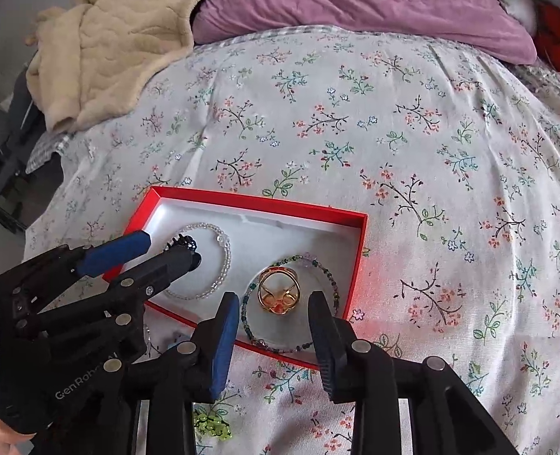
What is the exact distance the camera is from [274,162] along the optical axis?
251 millimetres

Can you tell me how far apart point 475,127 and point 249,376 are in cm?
33.0

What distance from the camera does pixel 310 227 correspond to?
0.165m

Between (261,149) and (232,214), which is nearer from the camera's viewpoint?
(232,214)

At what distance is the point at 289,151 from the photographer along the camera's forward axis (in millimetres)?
253

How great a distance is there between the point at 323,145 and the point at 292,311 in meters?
0.172

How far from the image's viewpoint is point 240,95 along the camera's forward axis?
11.91 inches

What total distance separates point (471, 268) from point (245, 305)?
17.4cm

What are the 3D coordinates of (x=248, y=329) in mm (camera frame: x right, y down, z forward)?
(-18, 61, 141)

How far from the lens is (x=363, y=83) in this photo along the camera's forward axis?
0.261 metres

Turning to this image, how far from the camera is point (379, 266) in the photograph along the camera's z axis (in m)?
0.180

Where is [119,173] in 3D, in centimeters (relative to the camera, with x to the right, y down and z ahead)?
(-23.4, -8.1, 31.3)

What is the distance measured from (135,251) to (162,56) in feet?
1.658

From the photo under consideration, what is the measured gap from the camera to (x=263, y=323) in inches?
5.67

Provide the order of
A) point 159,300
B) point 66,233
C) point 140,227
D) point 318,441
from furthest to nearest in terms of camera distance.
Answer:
point 66,233
point 140,227
point 159,300
point 318,441

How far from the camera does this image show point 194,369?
0.067m

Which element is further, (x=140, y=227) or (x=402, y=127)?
(x=402, y=127)
